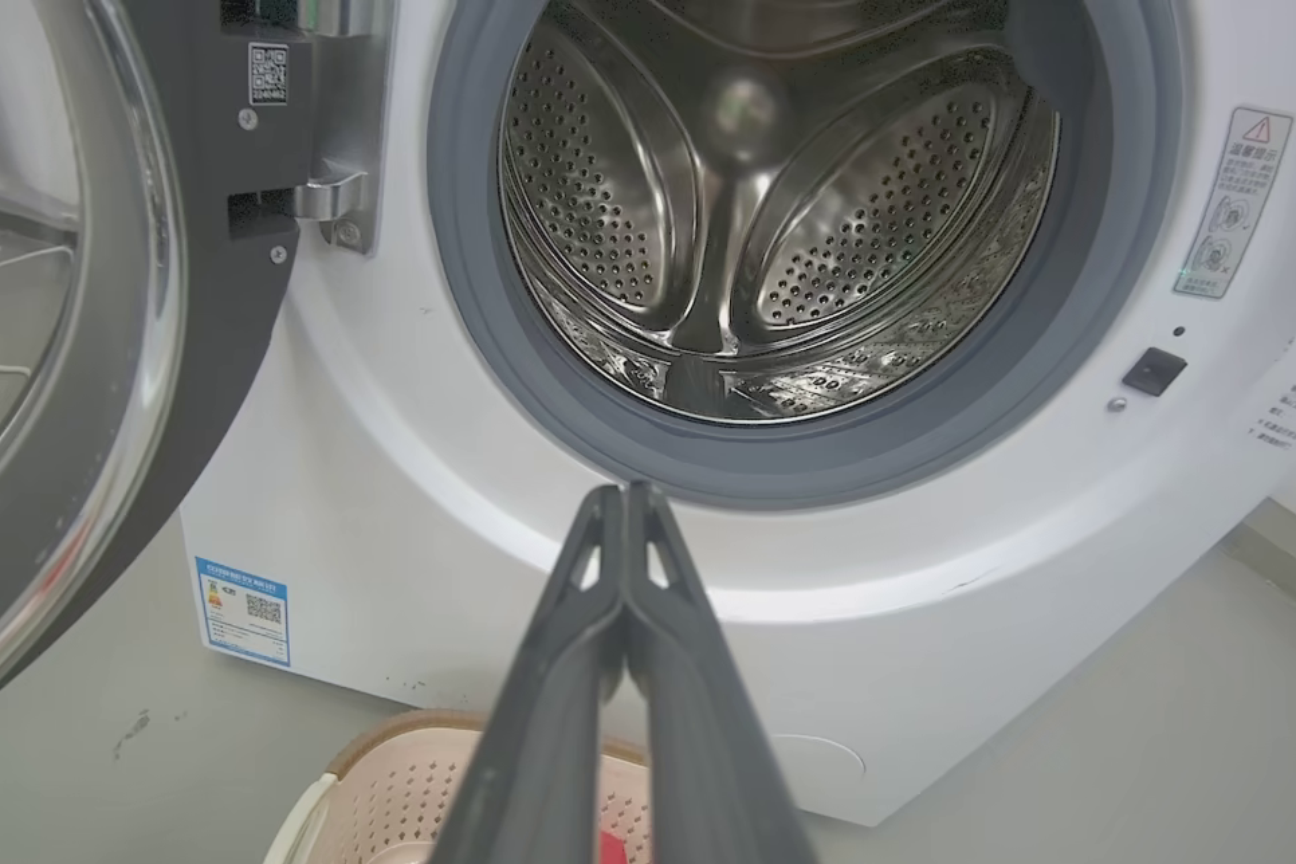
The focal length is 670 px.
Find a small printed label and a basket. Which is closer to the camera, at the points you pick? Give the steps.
Small printed label: pixel (1259, 132), depth ≈ 26.8 cm
Basket: pixel (357, 833), depth ≈ 43.7 cm
Comparison: 26.8 < 43.7
Closer: small printed label
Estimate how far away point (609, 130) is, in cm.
65.0
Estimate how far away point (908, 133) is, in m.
0.629
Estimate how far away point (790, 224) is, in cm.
68.4
